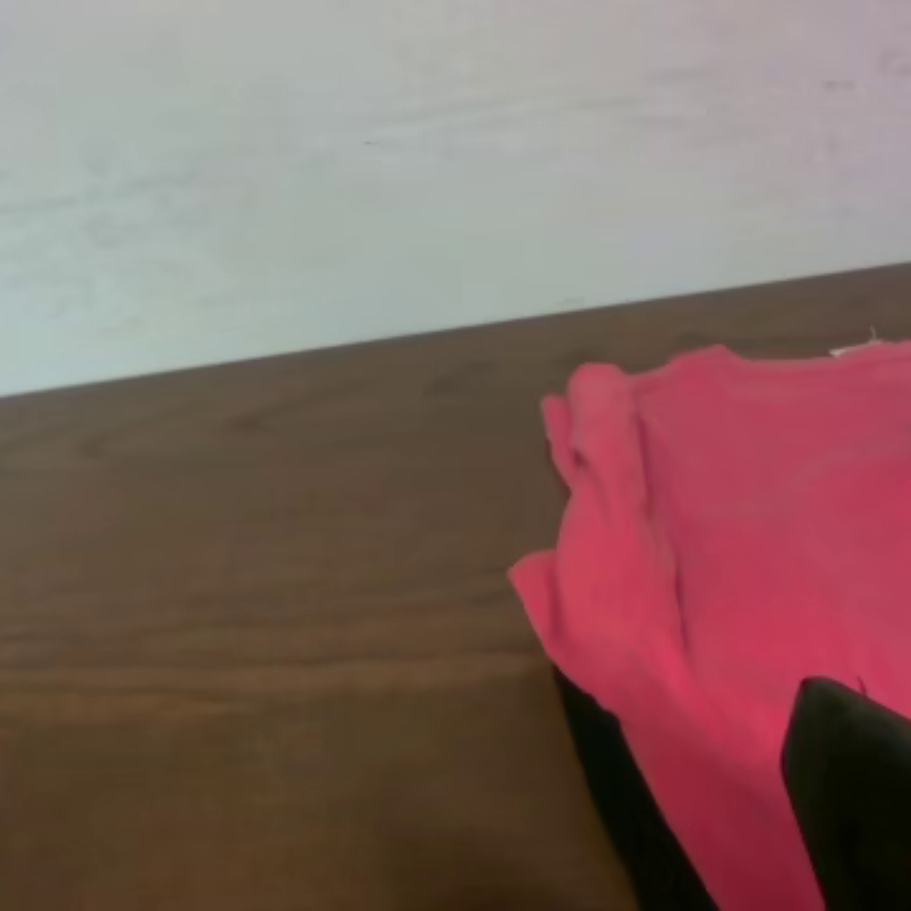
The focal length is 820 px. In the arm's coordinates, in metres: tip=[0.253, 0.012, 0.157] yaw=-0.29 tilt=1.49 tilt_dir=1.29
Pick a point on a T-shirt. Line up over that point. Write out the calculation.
T-shirt: at (884, 517)
Going straight down, the gripper lands: below the image
Gap right in the image: about 0.190 m
Gap up in the image: about 0.226 m
Image right, in the arm's axes = (cos(yaw), sin(yaw)) = (cos(-0.29), sin(-0.29)) = (0.958, -0.286)
Image up, in the arm's axes = (-sin(yaw), cos(yaw)) = (0.286, 0.958)
Move = gap right * image right + gap up * image up = 0.190 * (0.958, -0.286) + 0.226 * (0.286, 0.958) = (0.247, 0.162) m
Target = tip + move = (0.253, 0.012) + (0.247, 0.162) = (0.500, 0.174) m
Distance to move = sqrt(0.247^2 + 0.162^2) = 0.295 m
Lined up before moving (within 0.02 m)? 0.295 >= 0.02, so no
